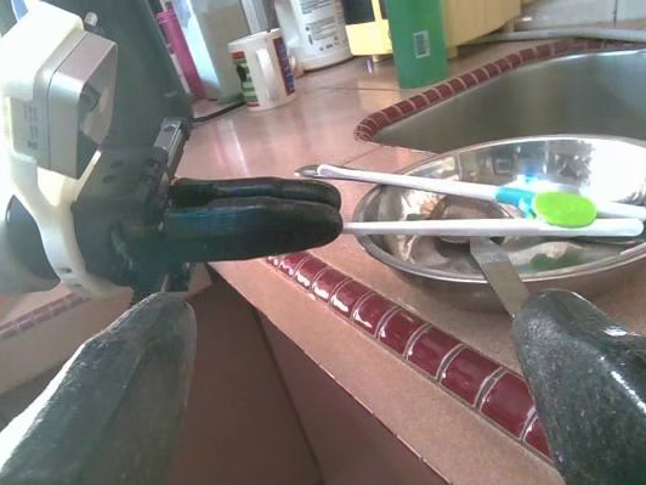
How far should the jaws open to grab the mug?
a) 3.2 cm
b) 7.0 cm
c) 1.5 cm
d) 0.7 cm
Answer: b
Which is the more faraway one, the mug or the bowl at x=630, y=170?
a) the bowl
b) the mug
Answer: b
